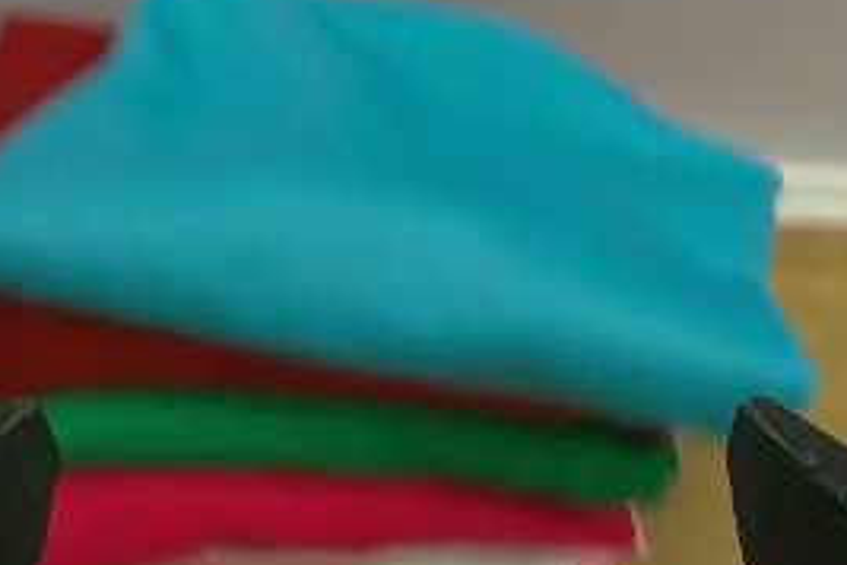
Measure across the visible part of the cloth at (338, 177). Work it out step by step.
Real size: about 23.0 cm
Edge pixels: (32, 116), (766, 262)
Size in the image = sqrt((766 - 32)^2 + (262 - 116)^2) = 748 px
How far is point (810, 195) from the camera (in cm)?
64.7
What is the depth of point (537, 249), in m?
0.330
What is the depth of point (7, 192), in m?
0.340
